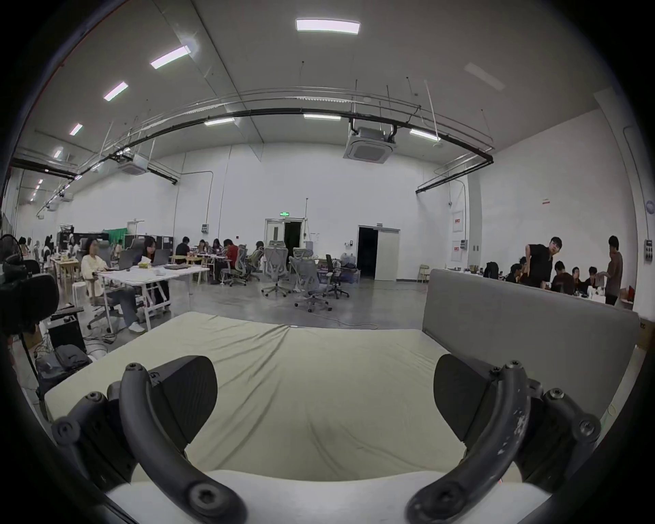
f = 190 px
camera to the point at (413, 354) distance pls
Answer: 1.03 m
Which is the far one, the point at (488, 340) or the point at (302, 200)?
Answer: the point at (302, 200)
Let me check the distance from the point at (413, 354) to the point at (478, 197).
Answer: 8.17 m
How far apart, point to point, are the point at (368, 277) and the point at (331, 306)?
Answer: 4.24 m
farther from camera: the point at (331, 306) than the point at (368, 277)?
Answer: no
